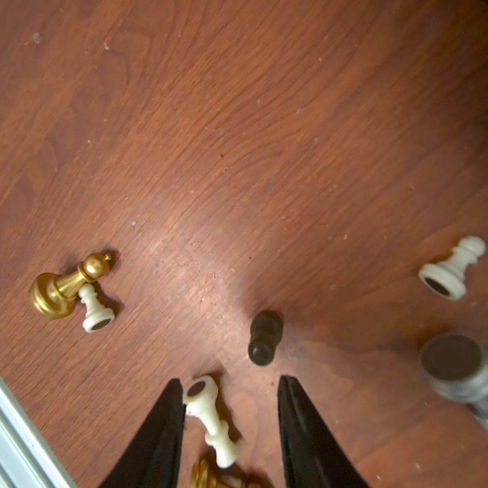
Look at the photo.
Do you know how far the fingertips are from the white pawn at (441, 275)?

Approx. 9.1 cm

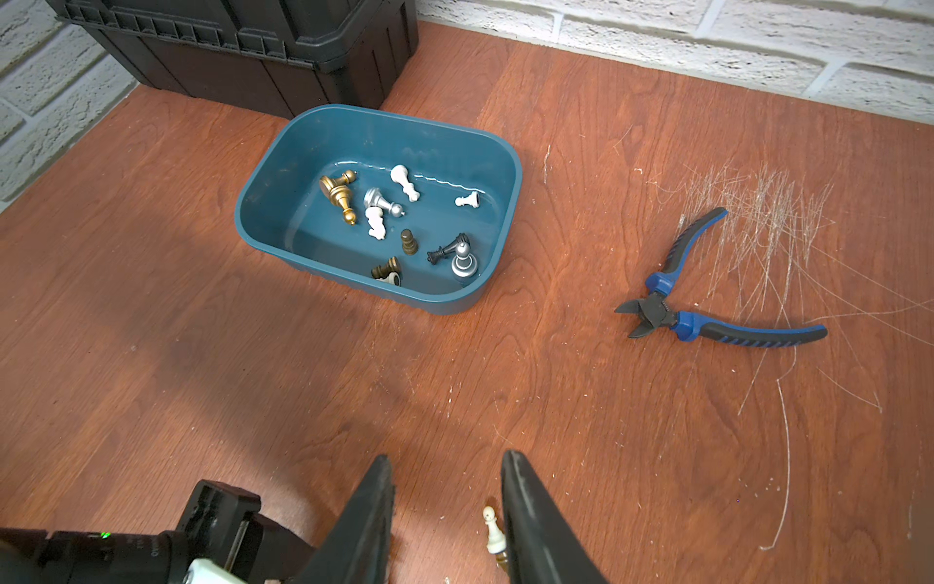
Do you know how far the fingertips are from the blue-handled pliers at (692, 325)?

Approx. 25.0 cm

